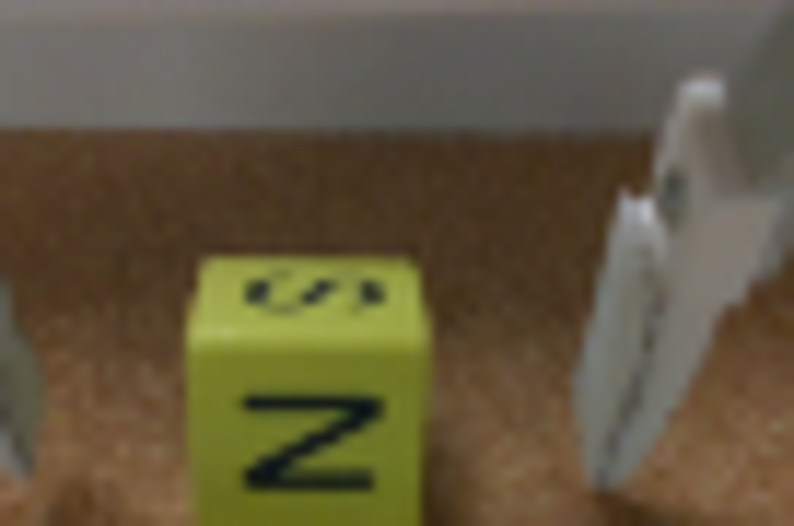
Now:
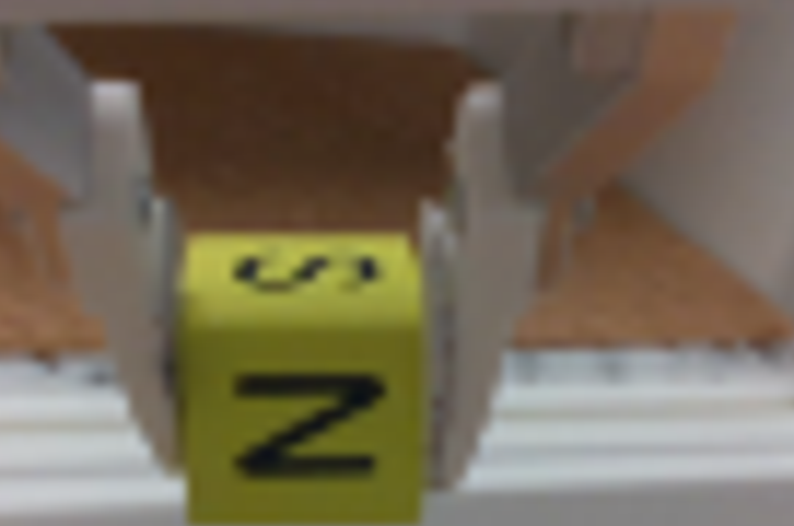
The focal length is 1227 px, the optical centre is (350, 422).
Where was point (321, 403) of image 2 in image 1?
moved
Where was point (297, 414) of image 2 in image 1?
moved
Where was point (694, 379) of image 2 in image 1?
out of view
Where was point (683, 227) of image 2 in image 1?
out of view
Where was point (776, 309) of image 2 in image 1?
out of view
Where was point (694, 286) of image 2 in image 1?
out of view
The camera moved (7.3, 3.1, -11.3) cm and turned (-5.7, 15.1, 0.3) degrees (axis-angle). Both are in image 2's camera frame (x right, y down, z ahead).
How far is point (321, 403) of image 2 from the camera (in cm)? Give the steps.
In image 1: it moved, so can't triangulate
Depth by eye ~ 17.0 cm
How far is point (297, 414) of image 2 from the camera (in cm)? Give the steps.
In image 1: it moved, so can't triangulate
Depth by eye ~ 17.1 cm
